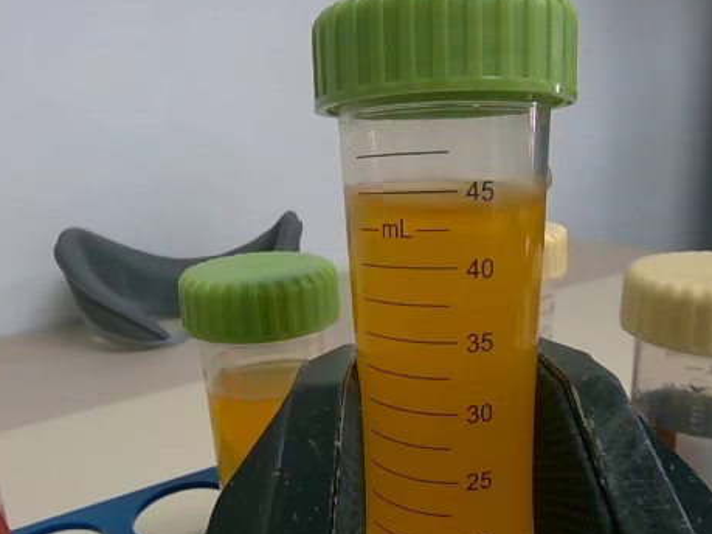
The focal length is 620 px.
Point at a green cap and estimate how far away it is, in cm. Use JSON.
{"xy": [439, 38], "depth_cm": 6.9}
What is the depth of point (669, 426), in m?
0.15
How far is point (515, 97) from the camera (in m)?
0.07
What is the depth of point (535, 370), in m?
0.09
